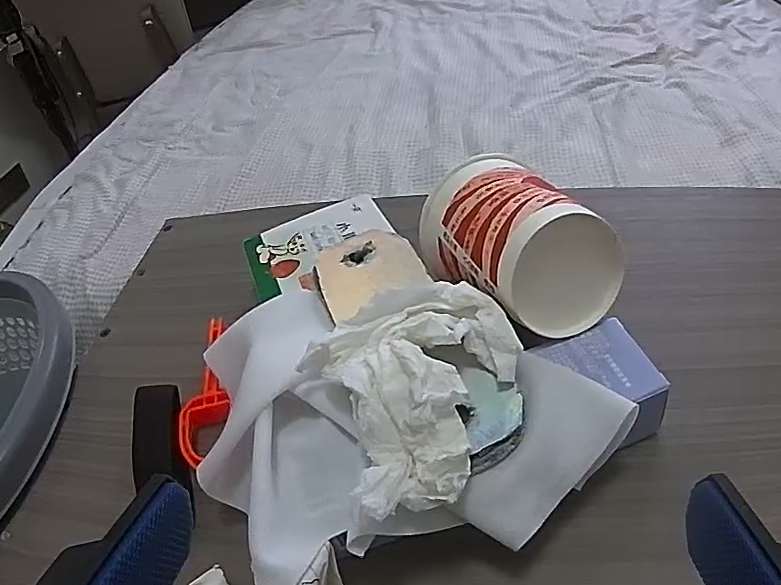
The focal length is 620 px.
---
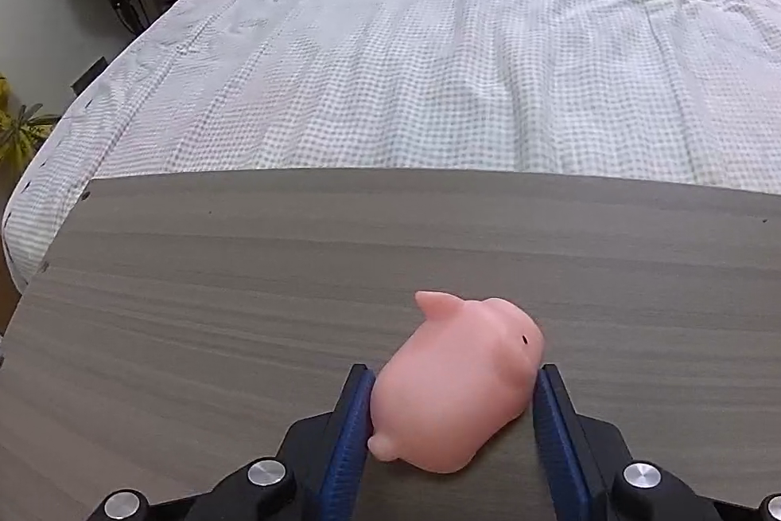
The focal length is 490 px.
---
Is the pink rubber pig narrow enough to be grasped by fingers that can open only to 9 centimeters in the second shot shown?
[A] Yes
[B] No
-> [A] Yes
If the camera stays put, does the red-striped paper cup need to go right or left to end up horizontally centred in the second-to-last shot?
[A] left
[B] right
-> [A] left
